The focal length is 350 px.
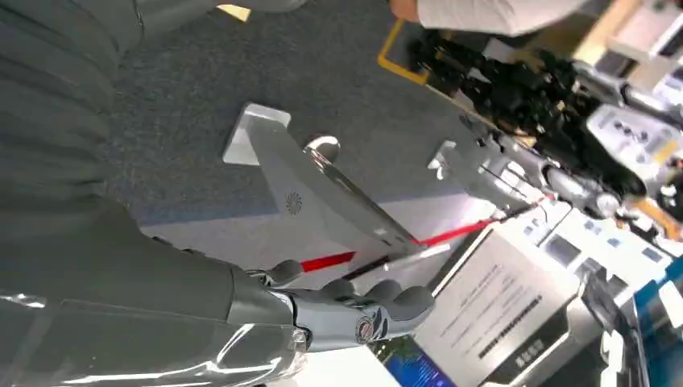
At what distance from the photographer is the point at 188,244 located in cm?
201.3
